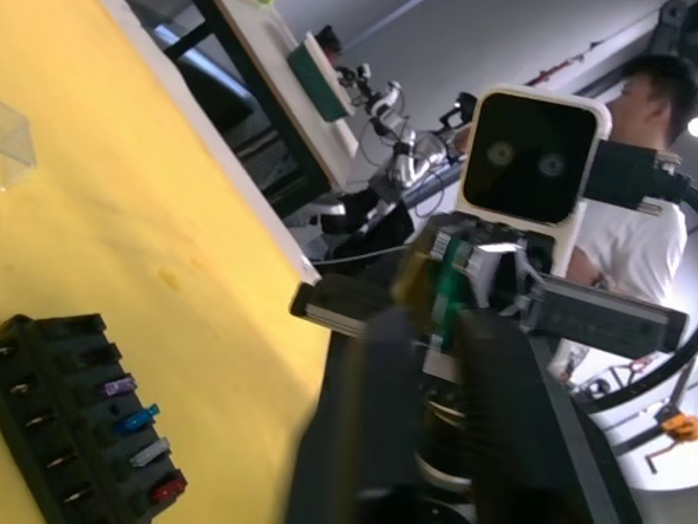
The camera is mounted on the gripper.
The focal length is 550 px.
the spot at (x=35, y=137) z-depth (metres): 0.32
the spot at (x=36, y=388) z-depth (metres): 0.20
the spot at (x=486, y=125) z-depth (metres): 0.19
the spot at (x=161, y=114) z-depth (metres): 0.52
the spot at (x=177, y=377) z-depth (metres): 0.31
the spot at (x=514, y=183) z-depth (metres): 0.19
distance camera to the spot at (x=197, y=259) (metres): 0.41
